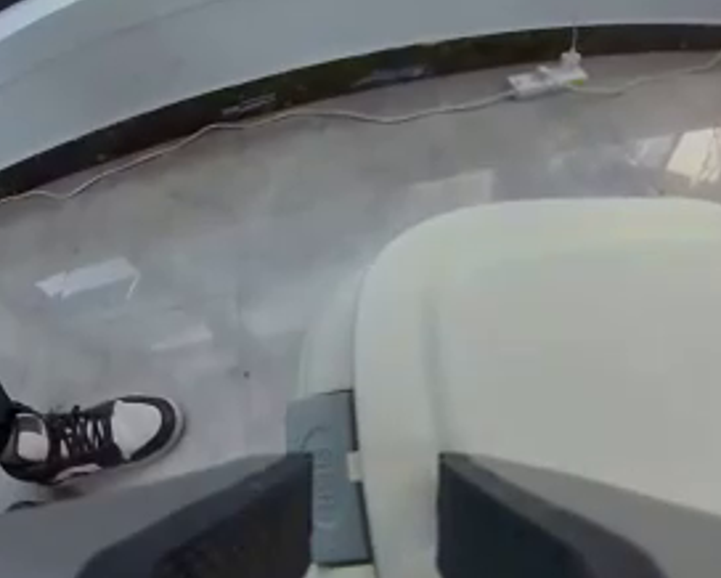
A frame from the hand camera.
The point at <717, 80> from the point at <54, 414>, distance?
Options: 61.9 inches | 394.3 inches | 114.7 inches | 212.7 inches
61.9 inches
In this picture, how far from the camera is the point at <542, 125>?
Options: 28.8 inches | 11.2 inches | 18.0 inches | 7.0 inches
28.8 inches
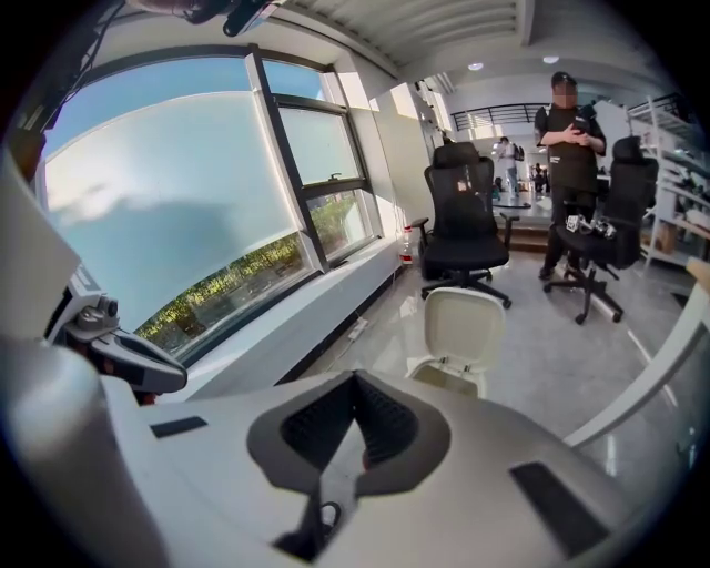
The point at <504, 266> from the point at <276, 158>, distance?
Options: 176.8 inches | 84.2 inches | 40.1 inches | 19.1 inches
84.2 inches
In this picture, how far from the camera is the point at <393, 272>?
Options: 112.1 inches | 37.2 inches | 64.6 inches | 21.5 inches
64.6 inches
